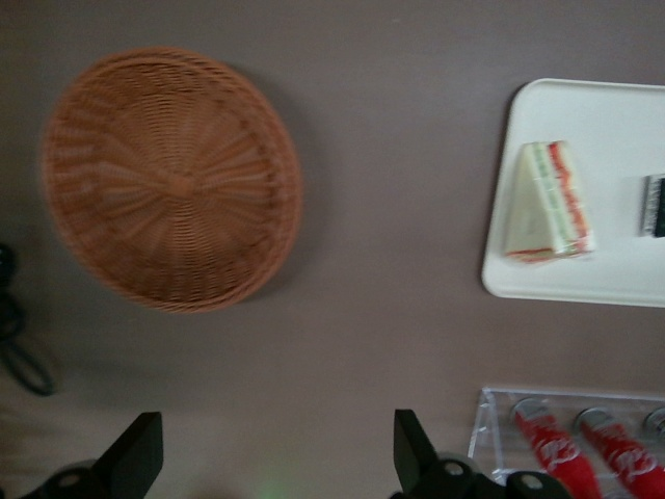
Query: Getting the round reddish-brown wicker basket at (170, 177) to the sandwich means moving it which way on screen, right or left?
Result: right
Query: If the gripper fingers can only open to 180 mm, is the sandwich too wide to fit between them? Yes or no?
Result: no
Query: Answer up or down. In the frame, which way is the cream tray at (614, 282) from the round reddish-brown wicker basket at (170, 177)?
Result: down
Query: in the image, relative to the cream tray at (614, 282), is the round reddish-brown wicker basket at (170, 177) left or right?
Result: left
